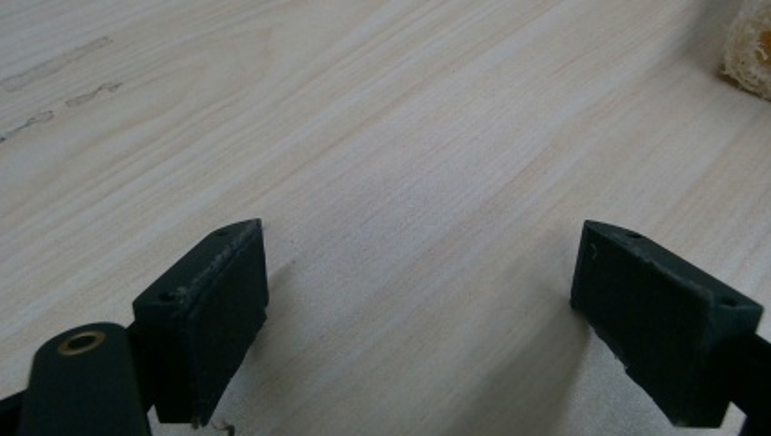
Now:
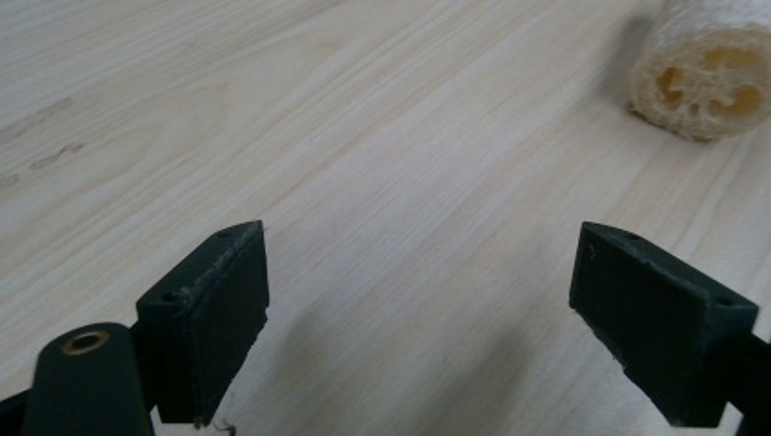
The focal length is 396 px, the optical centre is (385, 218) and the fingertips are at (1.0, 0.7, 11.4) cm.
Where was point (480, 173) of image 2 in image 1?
[547, 135]
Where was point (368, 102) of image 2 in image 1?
[424, 53]
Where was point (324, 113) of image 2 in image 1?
[377, 63]
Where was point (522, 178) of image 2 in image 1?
[595, 143]
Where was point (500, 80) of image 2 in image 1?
[570, 37]
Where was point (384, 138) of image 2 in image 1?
[441, 92]
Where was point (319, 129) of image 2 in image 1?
[370, 79]
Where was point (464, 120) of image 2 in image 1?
[529, 78]
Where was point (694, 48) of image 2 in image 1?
out of view
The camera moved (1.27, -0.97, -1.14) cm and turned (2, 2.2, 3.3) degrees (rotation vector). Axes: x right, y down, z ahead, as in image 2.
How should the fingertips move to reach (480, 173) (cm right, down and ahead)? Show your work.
In image 1: (547, 135)
Lens distortion: small
Without the rotation = (547, 135) rotated by (-2, -2.2, -3.3) degrees = (524, 142)
Parallax in x = 524 - 480 = 44 px
Pixels from centre = 524 - 385 = 139 px
Depth = (focal length × move right - pixels from centre × move ahead) / parallax = (396 × 1.27 - 139 × (-1.14)) / 44 = (502.92 - (-158.46)) / 44 = 661.38 / 44 = 15.0 cm
Right of the camera = (x - centre x) × depth / focal length = (480 - 385) × 15.0 / 396 = 3.6 cm
Down from the camera = (y - centre y) × depth / focal length = (173 - 218) × 15.0 / 396 = -1.7 cm
From the fingertips = (right, down, depth) - fingertips = (3.6, -1.7, 15.0) - (1.0, 0.7, 11.4) = (2.6, -2.4, 3.6) cm
Between the fingers? no
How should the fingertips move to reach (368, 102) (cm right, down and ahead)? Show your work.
In image 1: (424, 53)
Lens distortion: small
Without the rotation = (424, 53) rotated by (-2, -2.2, -3.3) degrees = (399, 68)
Parallax in y = 68 - 102 = -34 px
Pixels from centre = 68 - 218 = -150 px
Depth = (focal length × move down - pixels from centre × move ahead) / parallax = (396 × (-0.97) - (-150) × (-1.14)) / (-34) = (-384.12 - 171) / (-34) = -555.12 / (-34) = 16.3 cm
Right of the camera = (x - centre x) × depth / focal length = (368 - 385) × 16.3 / 396 = -0.7 cm
Down from the camera = (y - centre y) × depth / focal length = (102 - 218) × 16.3 / 396 = -4.8 cm
From the fingertips = (right, down, depth) - fingertips = (-0.7, -4.8, 16.3) - (1.0, 0.7, 11.4) = (-1.7, -5.5, 4.9) cm
Between the fingers? no
